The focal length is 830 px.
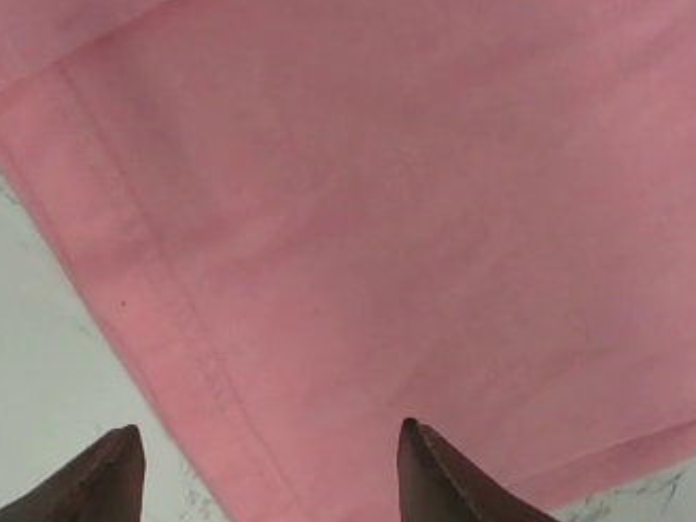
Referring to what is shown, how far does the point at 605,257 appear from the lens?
0.23 m

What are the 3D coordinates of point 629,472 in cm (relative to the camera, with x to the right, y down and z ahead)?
(8.6, 6.5, 25.8)

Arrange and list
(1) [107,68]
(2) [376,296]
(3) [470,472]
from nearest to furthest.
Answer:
(3) [470,472] < (1) [107,68] < (2) [376,296]

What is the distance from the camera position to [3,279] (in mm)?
225

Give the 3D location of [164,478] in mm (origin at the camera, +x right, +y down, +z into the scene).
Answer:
(-57, 67, 250)

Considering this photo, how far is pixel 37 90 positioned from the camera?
0.685 ft

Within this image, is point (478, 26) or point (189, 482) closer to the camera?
point (478, 26)

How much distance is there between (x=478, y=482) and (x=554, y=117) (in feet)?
0.42

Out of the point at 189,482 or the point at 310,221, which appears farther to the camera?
the point at 189,482

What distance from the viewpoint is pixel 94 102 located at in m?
0.21

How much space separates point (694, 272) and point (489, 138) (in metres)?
0.07

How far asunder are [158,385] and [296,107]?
8.9cm

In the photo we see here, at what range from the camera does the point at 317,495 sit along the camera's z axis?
25.3cm

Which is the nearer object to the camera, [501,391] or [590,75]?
[590,75]

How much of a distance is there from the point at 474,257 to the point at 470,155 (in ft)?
0.09

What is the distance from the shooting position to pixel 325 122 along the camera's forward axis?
0.22 metres

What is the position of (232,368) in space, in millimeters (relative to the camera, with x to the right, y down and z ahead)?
(-34, 31, 238)

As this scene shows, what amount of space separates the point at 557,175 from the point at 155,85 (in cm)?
10.6

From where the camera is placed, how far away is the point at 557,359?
0.799 feet

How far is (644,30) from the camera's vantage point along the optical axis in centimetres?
21.4

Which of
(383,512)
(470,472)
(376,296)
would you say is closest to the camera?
(470,472)

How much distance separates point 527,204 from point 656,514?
0.371ft

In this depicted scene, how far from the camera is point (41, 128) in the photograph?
0.21 meters
